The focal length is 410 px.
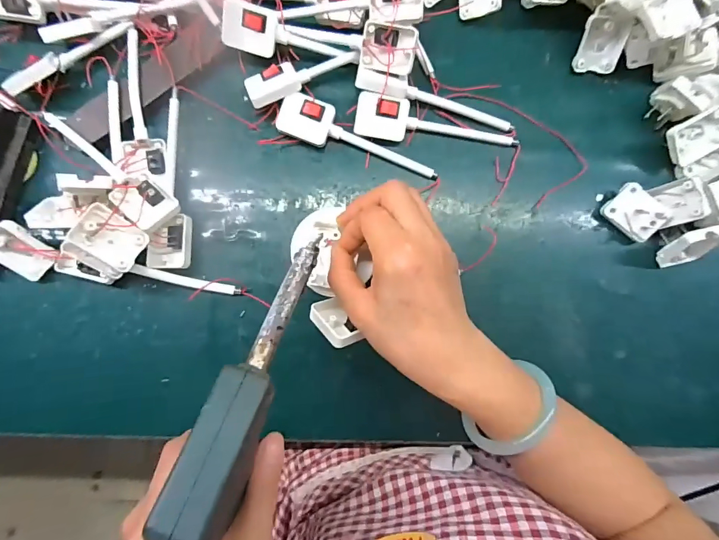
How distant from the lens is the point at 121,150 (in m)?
0.357

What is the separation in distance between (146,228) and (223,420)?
8.08 inches

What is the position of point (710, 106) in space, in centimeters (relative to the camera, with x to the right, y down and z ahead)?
(31.4, -14.6, 36.7)

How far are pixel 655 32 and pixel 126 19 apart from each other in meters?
0.469

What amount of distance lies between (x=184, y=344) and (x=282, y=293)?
184 mm

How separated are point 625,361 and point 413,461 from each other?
21.7 centimetres

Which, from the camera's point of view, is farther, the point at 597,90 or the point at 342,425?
the point at 597,90

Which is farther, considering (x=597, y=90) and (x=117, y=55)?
(x=597, y=90)

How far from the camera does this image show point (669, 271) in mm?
392

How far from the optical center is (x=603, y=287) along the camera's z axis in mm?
385

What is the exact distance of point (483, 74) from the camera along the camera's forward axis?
15.50 inches

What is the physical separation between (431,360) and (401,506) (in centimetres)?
11.4

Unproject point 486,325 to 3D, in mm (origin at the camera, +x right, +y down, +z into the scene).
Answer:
(118, 51, 381)

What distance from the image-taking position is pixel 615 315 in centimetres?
38.5

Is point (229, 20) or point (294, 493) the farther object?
point (294, 493)

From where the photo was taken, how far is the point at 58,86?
0.376m

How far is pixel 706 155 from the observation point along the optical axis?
380 mm

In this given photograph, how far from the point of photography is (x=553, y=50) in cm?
40.0

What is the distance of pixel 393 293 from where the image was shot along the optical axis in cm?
23.6

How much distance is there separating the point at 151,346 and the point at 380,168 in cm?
26.7

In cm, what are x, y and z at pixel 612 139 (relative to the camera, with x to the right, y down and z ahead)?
(25.2, -13.1, 40.8)
